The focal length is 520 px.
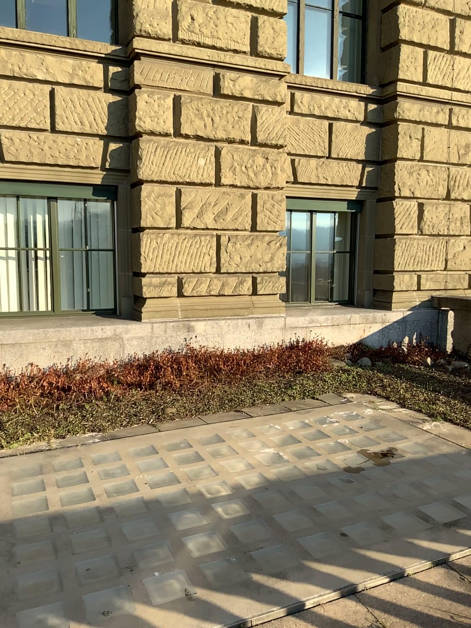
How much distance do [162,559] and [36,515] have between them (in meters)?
0.84

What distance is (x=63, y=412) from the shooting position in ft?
14.3

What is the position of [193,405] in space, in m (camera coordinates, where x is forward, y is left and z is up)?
(4.68, 0.37, -0.88)

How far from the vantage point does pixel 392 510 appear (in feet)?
8.96

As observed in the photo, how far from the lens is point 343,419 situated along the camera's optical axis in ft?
13.7

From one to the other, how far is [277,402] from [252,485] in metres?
1.75

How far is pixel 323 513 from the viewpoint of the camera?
2.70 m

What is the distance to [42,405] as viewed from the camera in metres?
4.45

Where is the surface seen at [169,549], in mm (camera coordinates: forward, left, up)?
(2393, 300, -1115)

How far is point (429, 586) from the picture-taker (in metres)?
2.15

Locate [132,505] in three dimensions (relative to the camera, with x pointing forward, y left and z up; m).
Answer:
(2.82, 0.55, -1.07)

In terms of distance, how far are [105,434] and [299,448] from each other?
1.48 meters

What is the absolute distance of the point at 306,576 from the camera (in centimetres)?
218

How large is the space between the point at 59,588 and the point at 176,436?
1789 mm

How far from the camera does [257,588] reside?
2.11 meters

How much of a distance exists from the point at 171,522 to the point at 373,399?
2.66 metres

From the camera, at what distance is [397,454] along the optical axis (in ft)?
11.4
